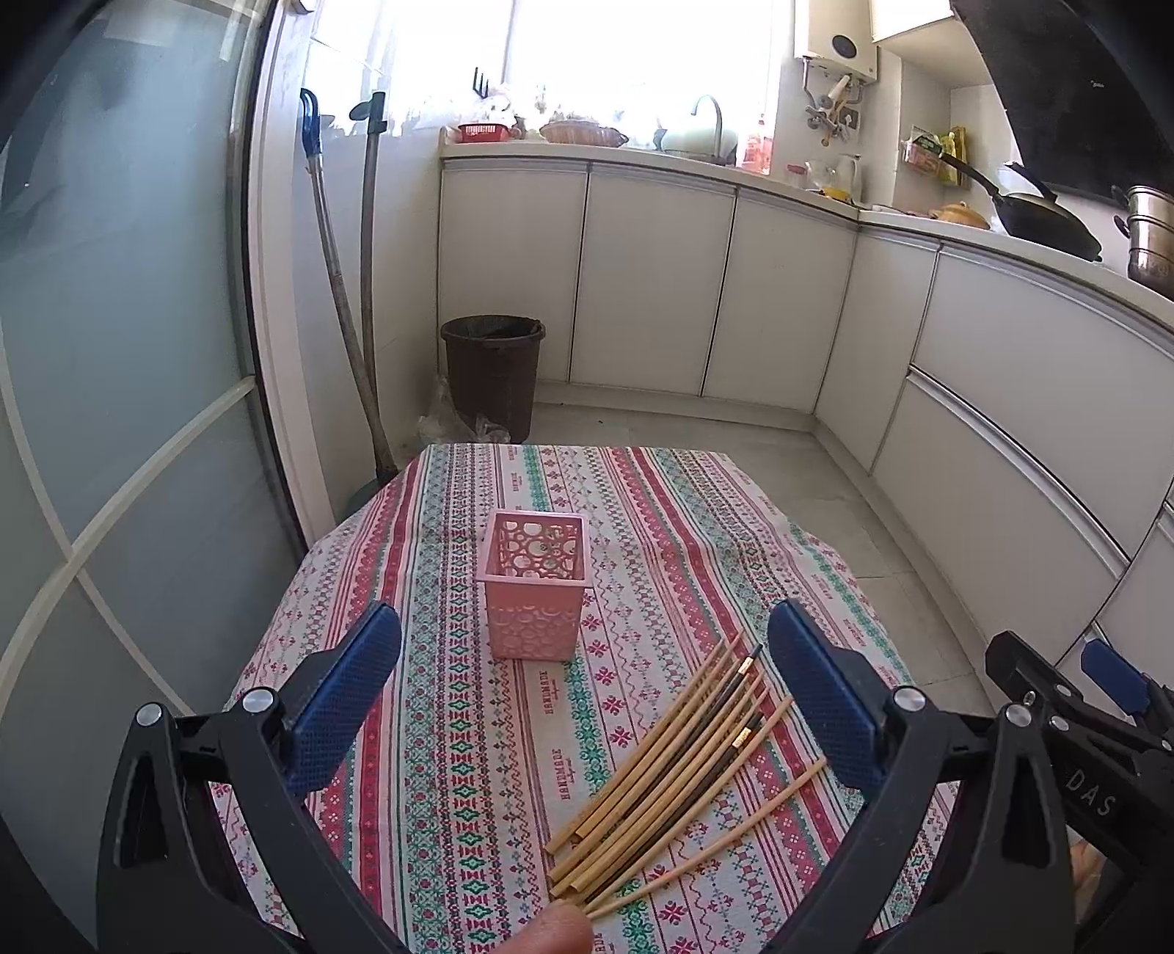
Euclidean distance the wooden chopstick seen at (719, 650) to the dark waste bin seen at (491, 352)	81.5 cm
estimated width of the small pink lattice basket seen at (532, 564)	6.8 cm
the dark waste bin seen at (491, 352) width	21.6 cm
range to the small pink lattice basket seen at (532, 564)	36.5 cm
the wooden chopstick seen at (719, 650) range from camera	36.8 cm
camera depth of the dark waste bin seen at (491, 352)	97.3 cm
